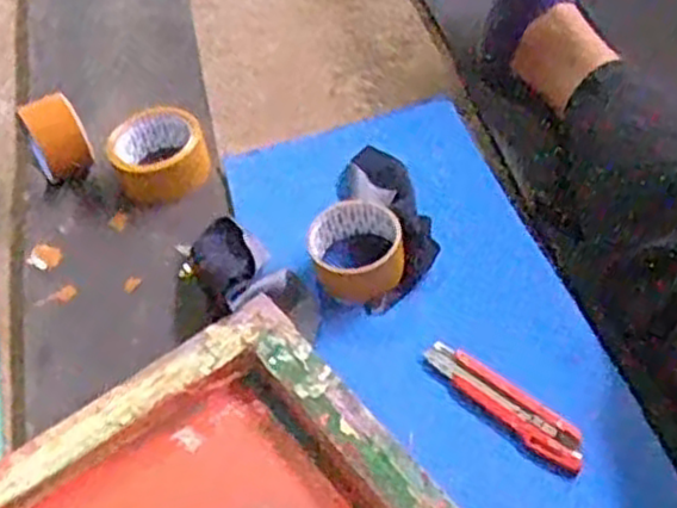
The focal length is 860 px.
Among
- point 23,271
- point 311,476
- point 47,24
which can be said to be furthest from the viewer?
point 47,24

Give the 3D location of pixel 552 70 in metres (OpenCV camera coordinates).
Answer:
(0.208, -0.178, 0.837)

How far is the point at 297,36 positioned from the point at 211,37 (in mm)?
108

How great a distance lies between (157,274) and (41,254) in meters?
0.112

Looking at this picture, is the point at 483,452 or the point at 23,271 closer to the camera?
the point at 483,452

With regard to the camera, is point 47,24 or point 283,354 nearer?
point 283,354

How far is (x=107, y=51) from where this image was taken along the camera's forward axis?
103.3 centimetres

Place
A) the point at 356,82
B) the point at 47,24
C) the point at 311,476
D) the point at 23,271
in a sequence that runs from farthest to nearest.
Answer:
the point at 47,24
the point at 356,82
the point at 23,271
the point at 311,476

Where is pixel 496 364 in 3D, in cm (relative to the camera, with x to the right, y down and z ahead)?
(12.7, 8.9, 69.3)

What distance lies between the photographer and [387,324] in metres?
0.745

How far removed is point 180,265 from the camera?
806mm

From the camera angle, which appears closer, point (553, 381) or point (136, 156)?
point (553, 381)

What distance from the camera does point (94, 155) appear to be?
854 millimetres

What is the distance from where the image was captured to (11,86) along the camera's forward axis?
3.452 ft

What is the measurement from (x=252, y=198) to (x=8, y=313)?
9.81 inches

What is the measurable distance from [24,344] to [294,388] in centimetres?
27.1

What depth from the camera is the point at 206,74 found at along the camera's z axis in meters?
1.044

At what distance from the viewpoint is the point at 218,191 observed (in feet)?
2.836

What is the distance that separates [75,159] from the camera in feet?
2.789

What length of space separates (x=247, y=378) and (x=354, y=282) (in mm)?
134

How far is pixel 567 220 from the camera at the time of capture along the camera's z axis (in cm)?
80.9

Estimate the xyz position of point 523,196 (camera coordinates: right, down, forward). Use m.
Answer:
(0.180, -0.056, 0.836)

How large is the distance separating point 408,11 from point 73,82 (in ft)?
1.317
